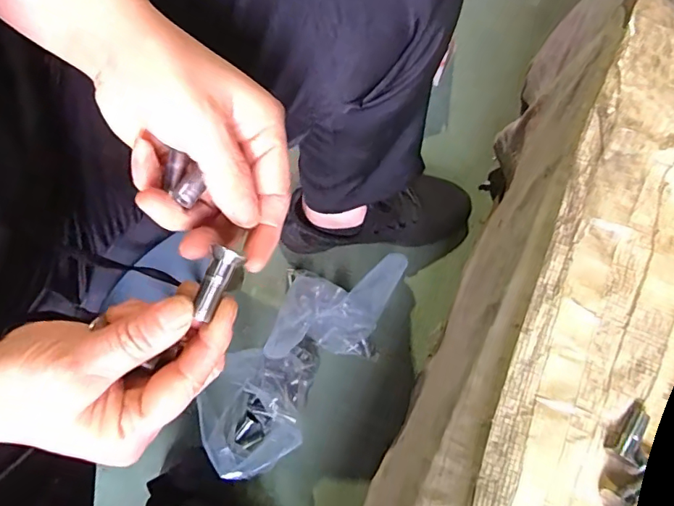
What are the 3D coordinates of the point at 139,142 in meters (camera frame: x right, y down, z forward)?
(-0.094, -0.052, 0.236)

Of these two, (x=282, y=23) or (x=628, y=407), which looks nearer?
(x=282, y=23)

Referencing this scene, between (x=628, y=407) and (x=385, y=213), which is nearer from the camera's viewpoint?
(x=628, y=407)

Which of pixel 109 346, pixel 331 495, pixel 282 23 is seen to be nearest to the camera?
pixel 109 346

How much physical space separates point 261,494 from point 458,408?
1.215ft

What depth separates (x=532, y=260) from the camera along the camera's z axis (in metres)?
0.365

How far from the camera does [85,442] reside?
213mm

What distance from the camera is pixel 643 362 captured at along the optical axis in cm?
33.4

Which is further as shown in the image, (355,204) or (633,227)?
(355,204)

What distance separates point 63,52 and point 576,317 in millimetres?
340

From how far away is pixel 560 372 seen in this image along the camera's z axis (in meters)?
0.328

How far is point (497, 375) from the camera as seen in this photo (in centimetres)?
35.1

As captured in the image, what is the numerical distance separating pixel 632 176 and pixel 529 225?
80mm

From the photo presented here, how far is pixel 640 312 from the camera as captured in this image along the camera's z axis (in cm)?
33.4

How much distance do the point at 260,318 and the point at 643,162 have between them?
1.494ft

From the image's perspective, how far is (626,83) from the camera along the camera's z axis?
0.355m

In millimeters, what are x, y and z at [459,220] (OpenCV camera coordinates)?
(162, -43, 658)

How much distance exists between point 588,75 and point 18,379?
1.488 ft

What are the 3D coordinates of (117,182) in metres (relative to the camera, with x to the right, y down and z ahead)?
(-0.157, -0.051, 0.357)

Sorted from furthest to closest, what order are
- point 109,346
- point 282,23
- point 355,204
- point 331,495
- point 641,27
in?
point 331,495
point 355,204
point 641,27
point 282,23
point 109,346

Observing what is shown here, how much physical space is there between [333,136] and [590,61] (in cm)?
23.4

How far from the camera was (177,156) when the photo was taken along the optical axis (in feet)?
0.792

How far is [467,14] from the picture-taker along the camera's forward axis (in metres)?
0.730
